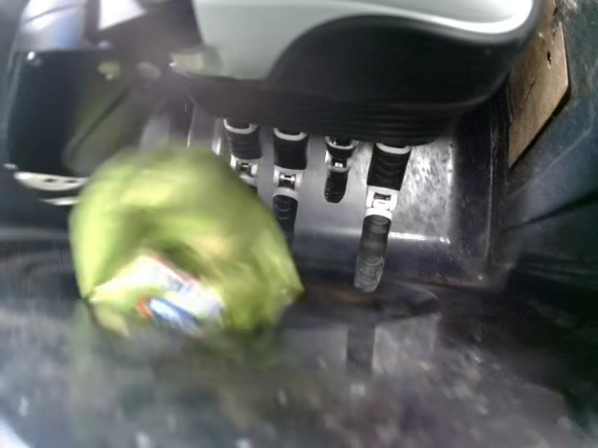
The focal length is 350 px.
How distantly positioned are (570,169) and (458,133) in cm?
19.9

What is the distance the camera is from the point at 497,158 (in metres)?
0.24

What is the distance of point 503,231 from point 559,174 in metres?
0.10

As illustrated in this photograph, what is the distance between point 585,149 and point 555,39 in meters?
0.05

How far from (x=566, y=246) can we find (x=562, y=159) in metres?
0.03

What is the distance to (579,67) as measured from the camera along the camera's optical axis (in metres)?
0.09

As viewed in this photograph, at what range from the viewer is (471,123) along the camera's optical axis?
27.9 cm

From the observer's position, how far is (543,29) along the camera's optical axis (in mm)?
117

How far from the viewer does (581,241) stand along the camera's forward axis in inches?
3.55

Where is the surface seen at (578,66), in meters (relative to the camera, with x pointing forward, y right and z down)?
(0.086, 0.080, -0.048)

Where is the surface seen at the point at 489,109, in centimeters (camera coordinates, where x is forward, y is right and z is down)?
(26.3, 13.5, -9.1)

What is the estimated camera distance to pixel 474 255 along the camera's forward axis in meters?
0.27

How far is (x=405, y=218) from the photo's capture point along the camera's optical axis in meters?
0.30

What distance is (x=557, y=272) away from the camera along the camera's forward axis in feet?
0.36

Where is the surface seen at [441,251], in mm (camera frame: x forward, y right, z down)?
(285, 98, 28)

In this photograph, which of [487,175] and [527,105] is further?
[487,175]

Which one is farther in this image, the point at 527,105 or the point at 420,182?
the point at 420,182

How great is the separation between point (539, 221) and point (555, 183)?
24 millimetres

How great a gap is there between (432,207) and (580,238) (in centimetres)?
20.4

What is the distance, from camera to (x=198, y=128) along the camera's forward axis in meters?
0.35

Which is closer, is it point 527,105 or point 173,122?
point 527,105
